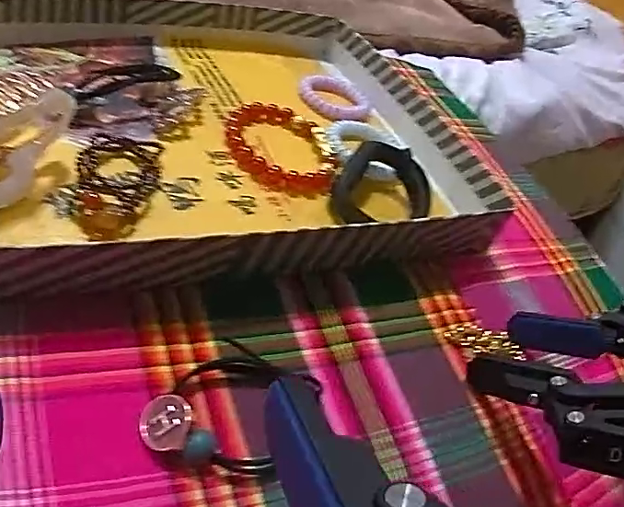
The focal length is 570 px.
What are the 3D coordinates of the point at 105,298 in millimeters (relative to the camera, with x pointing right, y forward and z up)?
(-82, 215, -19)

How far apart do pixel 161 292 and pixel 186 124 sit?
123 mm

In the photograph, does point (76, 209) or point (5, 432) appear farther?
point (76, 209)

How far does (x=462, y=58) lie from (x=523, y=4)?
0.493 meters

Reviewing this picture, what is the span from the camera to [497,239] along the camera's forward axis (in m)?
0.354

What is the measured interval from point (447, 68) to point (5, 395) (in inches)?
26.99

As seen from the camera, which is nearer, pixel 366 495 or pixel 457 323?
pixel 366 495

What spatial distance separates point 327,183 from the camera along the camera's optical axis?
1.027 ft

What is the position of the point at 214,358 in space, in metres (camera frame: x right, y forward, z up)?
(-0.037, 0.216, -0.041)

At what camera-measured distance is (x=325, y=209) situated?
0.303 meters

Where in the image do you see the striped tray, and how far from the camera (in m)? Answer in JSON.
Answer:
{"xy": [190, 259], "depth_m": 0.218}

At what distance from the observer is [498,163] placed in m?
0.432

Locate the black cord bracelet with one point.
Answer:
(223,420)

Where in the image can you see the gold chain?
[475,335]

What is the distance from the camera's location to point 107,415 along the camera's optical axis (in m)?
0.182

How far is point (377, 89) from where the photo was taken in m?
0.409

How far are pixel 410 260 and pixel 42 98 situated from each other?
0.655 feet

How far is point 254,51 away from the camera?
413 millimetres

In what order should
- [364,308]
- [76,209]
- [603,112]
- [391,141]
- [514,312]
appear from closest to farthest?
[76,209], [364,308], [514,312], [391,141], [603,112]

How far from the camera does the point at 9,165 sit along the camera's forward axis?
0.226m
